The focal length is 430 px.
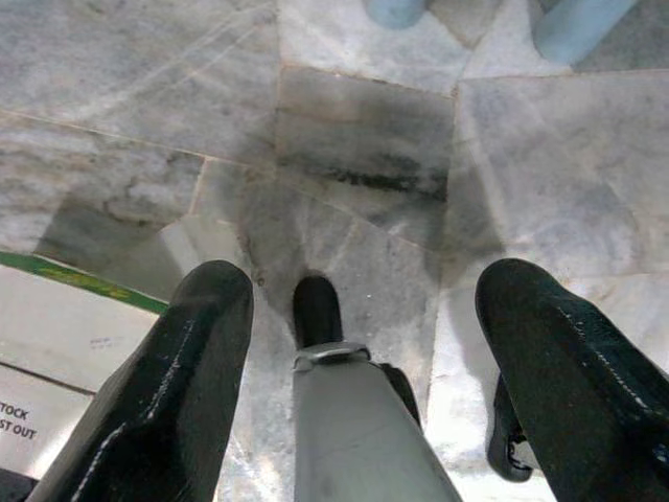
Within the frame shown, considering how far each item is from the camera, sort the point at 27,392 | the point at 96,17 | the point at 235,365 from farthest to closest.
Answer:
the point at 96,17 → the point at 27,392 → the point at 235,365

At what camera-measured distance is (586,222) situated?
25.87 inches

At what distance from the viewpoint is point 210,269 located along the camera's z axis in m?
0.095

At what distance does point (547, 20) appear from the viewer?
2.024 feet

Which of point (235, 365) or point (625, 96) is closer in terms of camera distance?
point (235, 365)

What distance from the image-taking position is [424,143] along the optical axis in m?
0.649

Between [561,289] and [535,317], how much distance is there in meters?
0.011

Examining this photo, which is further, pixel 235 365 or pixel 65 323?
pixel 65 323

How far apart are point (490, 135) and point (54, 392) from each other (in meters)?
0.659

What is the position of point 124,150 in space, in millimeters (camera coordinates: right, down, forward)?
(-321, -151, 638)

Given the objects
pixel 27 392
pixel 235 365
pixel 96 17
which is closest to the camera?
pixel 235 365

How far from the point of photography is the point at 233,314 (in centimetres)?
8.6

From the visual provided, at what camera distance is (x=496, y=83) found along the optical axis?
651mm

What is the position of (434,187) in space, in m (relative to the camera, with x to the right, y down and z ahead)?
(0.147, -0.095, 0.649)

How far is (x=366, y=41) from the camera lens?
64.6 centimetres

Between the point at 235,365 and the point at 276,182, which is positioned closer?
the point at 235,365

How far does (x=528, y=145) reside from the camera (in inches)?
25.73

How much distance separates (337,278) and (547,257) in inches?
12.88

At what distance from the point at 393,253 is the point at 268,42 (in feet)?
1.223

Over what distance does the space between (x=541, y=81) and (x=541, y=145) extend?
100 mm

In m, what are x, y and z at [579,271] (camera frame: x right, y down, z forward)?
(0.376, 0.033, 0.658)

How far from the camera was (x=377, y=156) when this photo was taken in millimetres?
647

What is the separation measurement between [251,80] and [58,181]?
1.080ft
